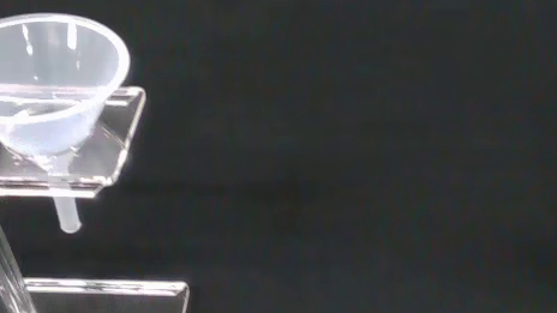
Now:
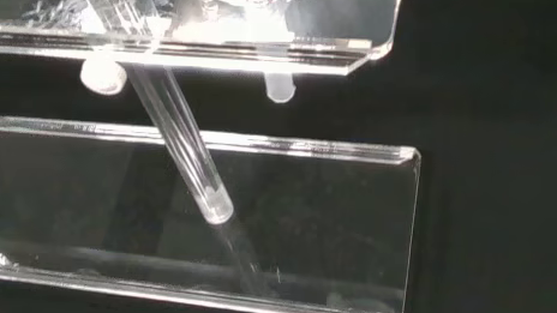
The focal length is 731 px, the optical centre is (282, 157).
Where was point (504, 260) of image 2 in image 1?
out of view
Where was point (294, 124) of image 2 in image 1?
[102, 273]
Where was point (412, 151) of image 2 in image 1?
[183, 285]
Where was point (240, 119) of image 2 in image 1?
[57, 270]
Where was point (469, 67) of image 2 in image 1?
[229, 229]
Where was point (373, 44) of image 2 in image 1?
[108, 178]
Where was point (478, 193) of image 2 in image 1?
[228, 312]
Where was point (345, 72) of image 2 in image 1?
[93, 194]
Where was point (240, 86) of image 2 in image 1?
[59, 247]
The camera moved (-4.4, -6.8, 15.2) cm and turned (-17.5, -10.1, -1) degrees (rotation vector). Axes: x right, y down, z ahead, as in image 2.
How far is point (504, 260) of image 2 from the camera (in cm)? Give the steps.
In image 1: out of view, so can't triangulate
Depth by eye ≈ 34.5 cm
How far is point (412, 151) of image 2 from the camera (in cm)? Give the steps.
In image 1: (183, 285)
Lens distortion: small
Without the rotation = (183, 285) rotated by (17.5, 10.1, 1) degrees = (313, 59)
Parallax in x = 313 - 412 = -99 px
Pixels from centre = 313 - 282 = 31 px
Depth = (focal length · move right - pixels from centre · move ahead) / parallax = (731 · (-4.4) - 31 · 15.2) / (-99) = (-3216.4 - 471.2) / (-99) = -3687.6 / (-99) = 37.2 cm
